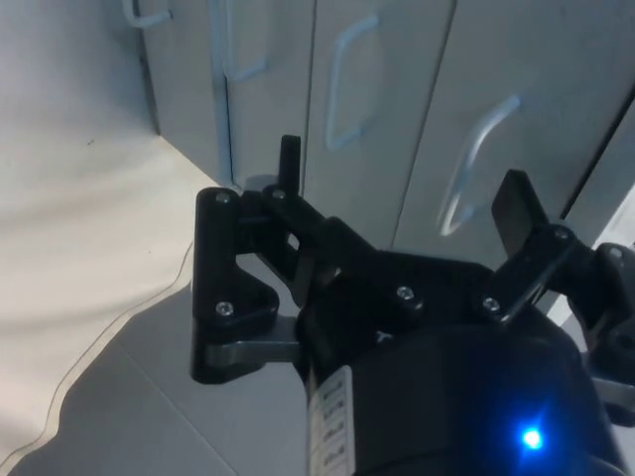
Q: Estimate the camera's range to point (610, 16). No need to be exact.
A: Point (610, 16) is at a depth of 8 in.
Q: What's the depth to point (67, 283)? No need to be exact.
A: Relative to the camera, point (67, 283) sits at a depth of 22 in.
Q: Pick the farther one: point (584, 53) or point (82, 230).
A: Between point (584, 53) and point (82, 230), the one lying at greater depth is point (82, 230).
Q: Is it the case that point (8, 361) is closer to the camera than point (107, 81)?
A: no
Q: Depth estimate for point (264, 160), please. No need to be exact.
A: Seen from the camera, point (264, 160) lies at a depth of 17 in.
Q: Tell me the distance between point (610, 16) and point (107, 81). No need to be exact.
A: A string stretched from point (610, 16) to point (107, 81) would measure 14 in.
